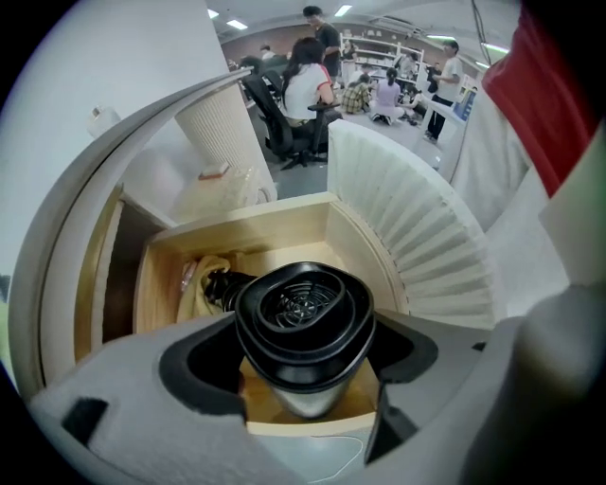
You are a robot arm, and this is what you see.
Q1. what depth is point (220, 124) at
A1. 17.3 inches

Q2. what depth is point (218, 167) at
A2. 21.4 inches

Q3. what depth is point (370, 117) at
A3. 80.0 inches

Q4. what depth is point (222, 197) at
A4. 19.4 inches

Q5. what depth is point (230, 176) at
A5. 21.4 inches

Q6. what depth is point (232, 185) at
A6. 20.3 inches

